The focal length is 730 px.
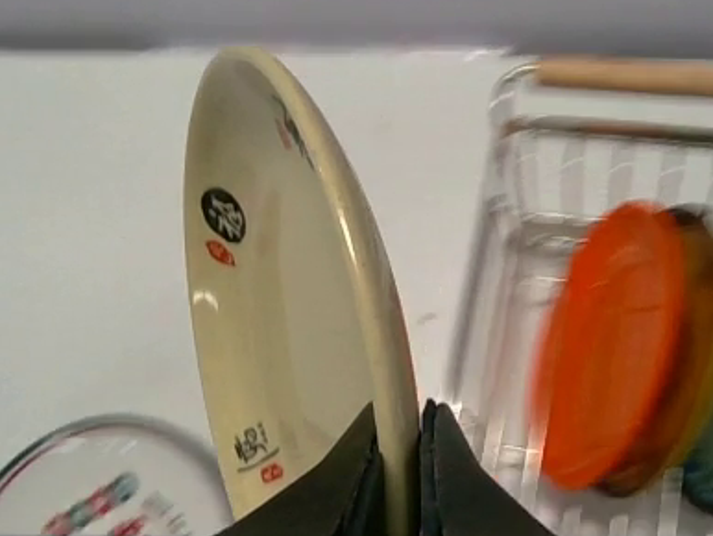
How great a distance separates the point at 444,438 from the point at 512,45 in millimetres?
512

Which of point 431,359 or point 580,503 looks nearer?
point 580,503

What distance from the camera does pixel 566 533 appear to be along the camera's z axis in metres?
0.402

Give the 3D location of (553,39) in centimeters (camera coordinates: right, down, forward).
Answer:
(15.2, -17.5, 56.0)

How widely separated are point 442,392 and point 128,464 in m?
0.213

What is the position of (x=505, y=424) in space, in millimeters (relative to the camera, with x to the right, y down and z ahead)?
(94, 99, 445)

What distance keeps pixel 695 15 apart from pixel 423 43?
8.11 inches

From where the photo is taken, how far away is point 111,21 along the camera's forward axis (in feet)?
2.207

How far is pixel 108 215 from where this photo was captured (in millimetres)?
608

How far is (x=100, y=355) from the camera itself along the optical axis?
557mm

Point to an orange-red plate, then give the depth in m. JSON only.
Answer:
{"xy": [623, 348], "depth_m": 0.322}

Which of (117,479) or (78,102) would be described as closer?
(117,479)

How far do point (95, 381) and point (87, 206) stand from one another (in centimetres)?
15.1

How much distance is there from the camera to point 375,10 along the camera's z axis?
58.1cm

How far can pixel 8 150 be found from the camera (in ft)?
2.189

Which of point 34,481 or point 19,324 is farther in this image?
point 19,324

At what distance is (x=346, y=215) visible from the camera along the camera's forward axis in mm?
132

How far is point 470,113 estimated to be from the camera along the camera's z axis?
1.799ft
